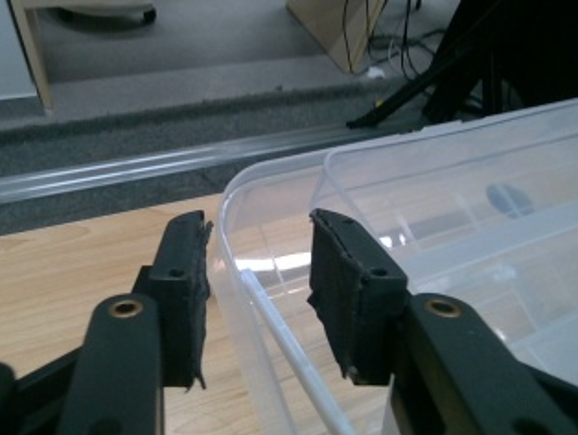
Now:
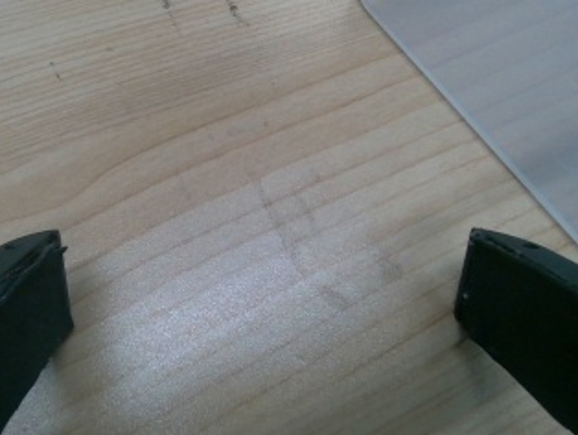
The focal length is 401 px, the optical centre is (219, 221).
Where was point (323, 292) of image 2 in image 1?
out of view
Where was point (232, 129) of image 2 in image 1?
out of view
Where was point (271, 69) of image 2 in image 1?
out of view
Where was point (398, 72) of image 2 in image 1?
out of view
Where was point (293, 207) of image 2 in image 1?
out of view
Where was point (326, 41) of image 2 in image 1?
out of view
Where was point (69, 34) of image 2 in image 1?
out of view
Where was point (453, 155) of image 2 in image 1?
out of view
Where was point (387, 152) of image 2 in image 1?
out of view
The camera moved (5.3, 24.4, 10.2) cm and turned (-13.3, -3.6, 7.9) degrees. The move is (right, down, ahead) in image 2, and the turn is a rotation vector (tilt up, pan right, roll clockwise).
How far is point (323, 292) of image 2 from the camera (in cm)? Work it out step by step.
Same point in image 1: out of view, so can't triangulate
Depth ≈ 9.8 cm
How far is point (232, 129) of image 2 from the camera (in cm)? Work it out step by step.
Same point in image 1: out of view, so can't triangulate
Depth ≈ 11.8 cm
